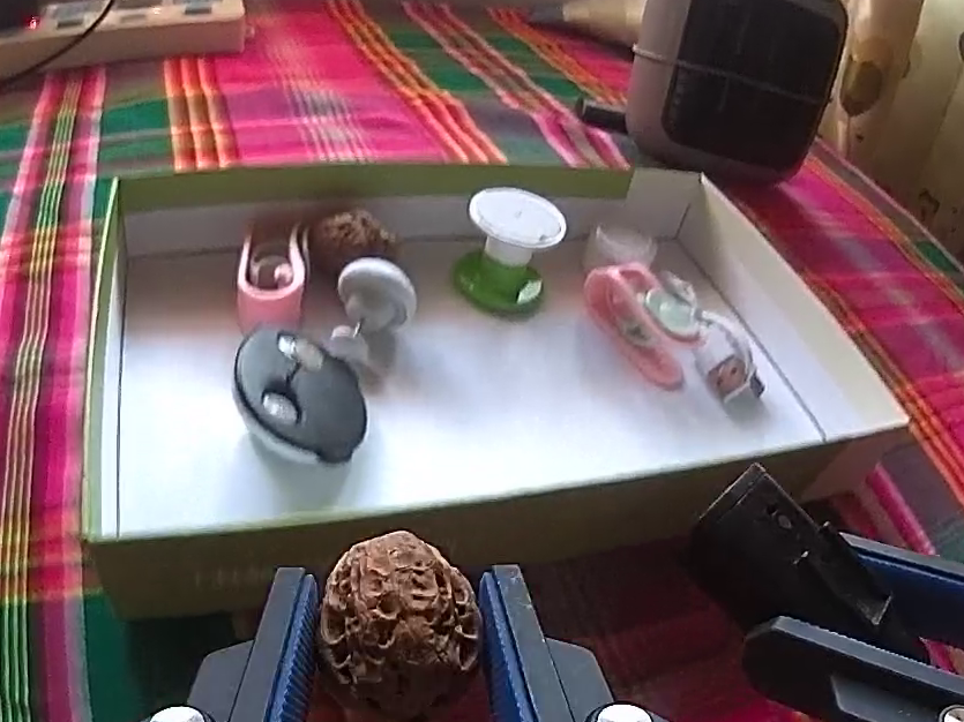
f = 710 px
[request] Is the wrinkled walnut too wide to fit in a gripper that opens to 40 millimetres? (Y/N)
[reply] N
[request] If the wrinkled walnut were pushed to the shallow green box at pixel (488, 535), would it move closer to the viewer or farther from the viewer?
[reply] farther
